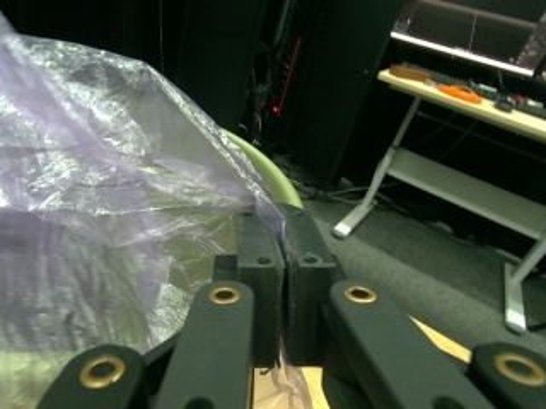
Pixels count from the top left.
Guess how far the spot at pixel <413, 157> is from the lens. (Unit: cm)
roughly 187.7 centimeters

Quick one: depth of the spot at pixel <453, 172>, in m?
roughly 1.837 meters

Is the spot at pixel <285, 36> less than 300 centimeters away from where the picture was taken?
yes

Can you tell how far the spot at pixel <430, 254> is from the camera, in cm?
roughly 186.6 centimeters

